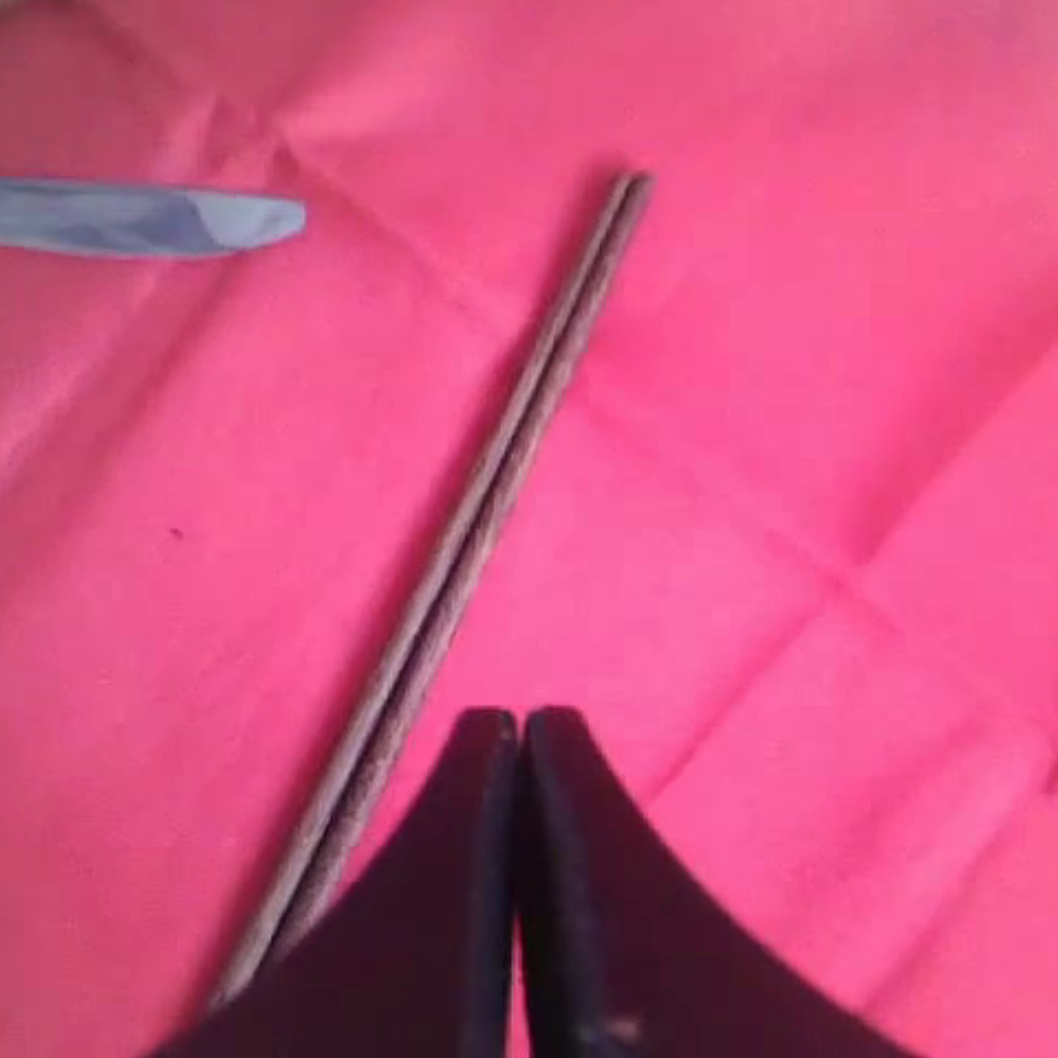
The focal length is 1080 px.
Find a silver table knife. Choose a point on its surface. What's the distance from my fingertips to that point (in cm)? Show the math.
Where the fingertips would meet: pixel (508, 775), depth: about 12.0 cm
Silver table knife: pixel (36, 214), depth: about 25.3 cm
Forward = object depth - fingertip depth = 25.3 - 12.0 = 13.3 cm
Right of the fingertips: about -10.9 cm
Down from the fingertips: about -9.5 cm
Straight-line distance = sqrt(forward^2 + right^2 + down^2) = sqrt(13.3^2 + (-10.9)^2 + (-9.5)^2) = 19.6 cm
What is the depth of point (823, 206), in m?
0.232
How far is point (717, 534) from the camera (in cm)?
22.4
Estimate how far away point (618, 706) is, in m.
0.222
